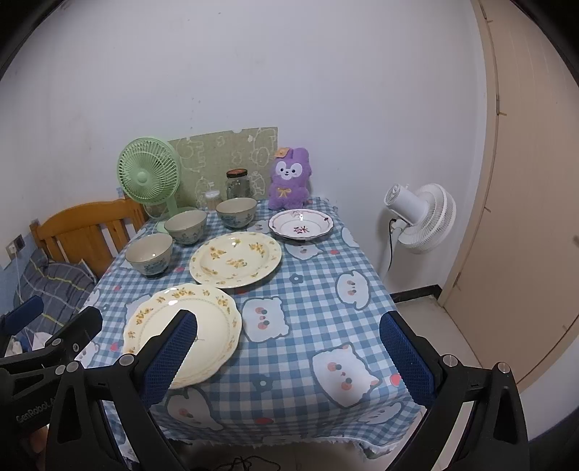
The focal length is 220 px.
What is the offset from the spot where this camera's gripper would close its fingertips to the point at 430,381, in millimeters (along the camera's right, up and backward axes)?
(51, -12, 71)

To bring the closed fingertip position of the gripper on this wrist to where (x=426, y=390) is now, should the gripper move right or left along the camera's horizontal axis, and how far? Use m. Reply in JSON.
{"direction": "right", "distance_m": 0.051}

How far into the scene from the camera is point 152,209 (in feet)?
2.597

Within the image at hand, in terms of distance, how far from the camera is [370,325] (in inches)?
13.64

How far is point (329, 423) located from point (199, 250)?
45.2 cm

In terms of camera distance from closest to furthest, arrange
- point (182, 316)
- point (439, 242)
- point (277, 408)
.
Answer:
point (182, 316) → point (277, 408) → point (439, 242)

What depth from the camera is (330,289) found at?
0.428 metres

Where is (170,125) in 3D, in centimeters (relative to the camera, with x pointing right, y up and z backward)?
(-41.9, 44.0, -62.9)

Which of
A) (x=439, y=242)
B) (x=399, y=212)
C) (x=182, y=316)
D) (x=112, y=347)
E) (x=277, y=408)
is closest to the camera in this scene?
(x=182, y=316)

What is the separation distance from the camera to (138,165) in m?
0.489

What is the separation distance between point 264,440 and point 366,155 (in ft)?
3.035

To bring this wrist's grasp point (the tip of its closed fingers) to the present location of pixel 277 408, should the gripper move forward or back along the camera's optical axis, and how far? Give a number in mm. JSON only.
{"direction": "forward", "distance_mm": 109}

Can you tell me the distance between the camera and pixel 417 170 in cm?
82.1

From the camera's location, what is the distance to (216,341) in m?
0.319

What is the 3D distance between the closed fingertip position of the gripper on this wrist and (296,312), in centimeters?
26.5

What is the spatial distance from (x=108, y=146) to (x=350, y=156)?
3.190 feet

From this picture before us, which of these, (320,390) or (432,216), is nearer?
(320,390)

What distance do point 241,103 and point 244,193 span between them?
32.0cm

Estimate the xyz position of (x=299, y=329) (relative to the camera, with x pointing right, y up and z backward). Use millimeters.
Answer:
(20, -133, -350)

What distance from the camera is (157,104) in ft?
1.877

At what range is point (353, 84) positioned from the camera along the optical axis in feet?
2.019

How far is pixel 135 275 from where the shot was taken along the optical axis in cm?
47.5

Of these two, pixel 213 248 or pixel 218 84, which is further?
pixel 218 84

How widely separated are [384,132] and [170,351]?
3.023ft

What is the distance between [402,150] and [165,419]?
107.9 cm

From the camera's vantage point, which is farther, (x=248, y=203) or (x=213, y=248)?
(x=248, y=203)

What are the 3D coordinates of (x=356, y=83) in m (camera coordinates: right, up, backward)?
(0.247, 0.595, -0.613)
